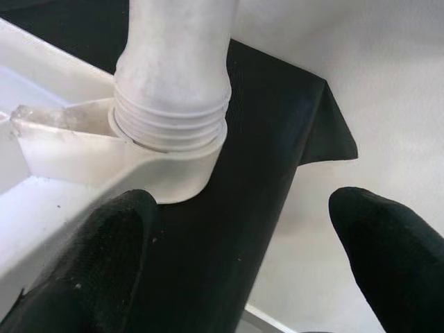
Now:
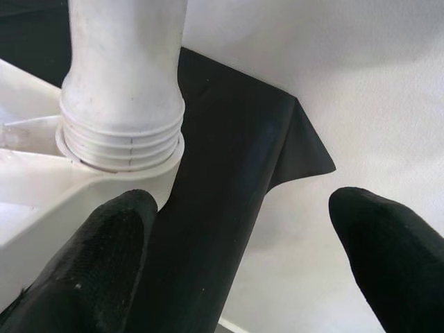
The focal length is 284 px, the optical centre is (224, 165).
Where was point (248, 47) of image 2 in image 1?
[276, 31]
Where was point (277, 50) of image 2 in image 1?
[307, 34]
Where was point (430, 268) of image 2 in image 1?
on the gripper
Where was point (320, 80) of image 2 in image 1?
[350, 63]
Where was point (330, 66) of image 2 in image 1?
[362, 48]
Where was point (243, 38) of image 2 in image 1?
[272, 22]
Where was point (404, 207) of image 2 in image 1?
on the gripper
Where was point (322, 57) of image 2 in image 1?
[354, 39]
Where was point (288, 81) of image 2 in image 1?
[317, 65]
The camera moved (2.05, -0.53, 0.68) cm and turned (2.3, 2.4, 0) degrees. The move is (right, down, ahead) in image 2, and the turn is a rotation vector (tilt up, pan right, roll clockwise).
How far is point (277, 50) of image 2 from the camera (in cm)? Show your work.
In image 1: (307, 34)
Lens distortion: small
Corrected for the turn = (307, 34) rotated by (-2.3, -2.4, 0) degrees = (293, 49)
Disparity in x = 293 − 277 = 16 px
Pixels from centre = 293 − 224 = 69 px
Depth = (focal length × move right − pixels from centre × move ahead) ÷ disparity = (284 × 2.05 − 69 × 0.68) ÷ 16 = (582.2 − 46.92) ÷ 16 = 535.28 ÷ 16 = 33.5 cm
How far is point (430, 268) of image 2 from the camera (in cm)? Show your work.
In image 1: it moves with the camera, so can't triangulate
Depth by eye ≈ 6.2 cm
